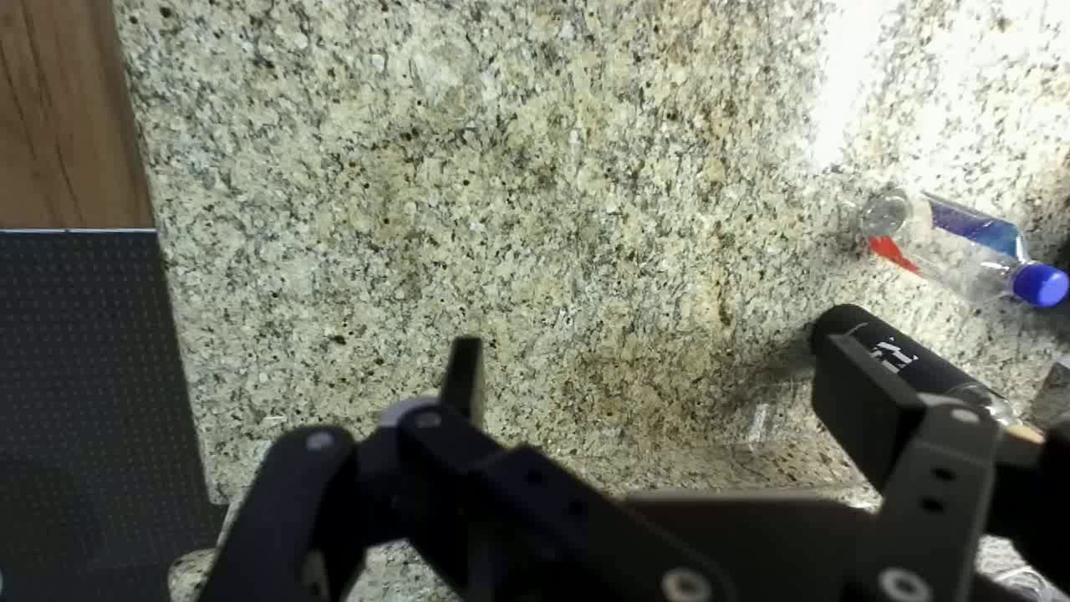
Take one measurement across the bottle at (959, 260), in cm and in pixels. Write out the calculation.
Real size ≈ 7.1 cm
Edge pixels: (946, 287), (982, 214)
Size in pixels = √((982 − 946)² + (287 − 214)²) = 81 px
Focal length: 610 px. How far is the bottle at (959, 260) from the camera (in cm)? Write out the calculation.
Distance = focal length × real size / size in pixels = 610 × 7.1 / 81 = 53.5 cm
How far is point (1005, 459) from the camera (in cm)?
11.2
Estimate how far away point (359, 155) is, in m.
0.493
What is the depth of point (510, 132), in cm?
51.0
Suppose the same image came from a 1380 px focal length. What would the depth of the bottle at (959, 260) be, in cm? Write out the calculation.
Distance = focal length × real size / size in pixels = 1380 × 7.1 / 81 = 121.0 cm
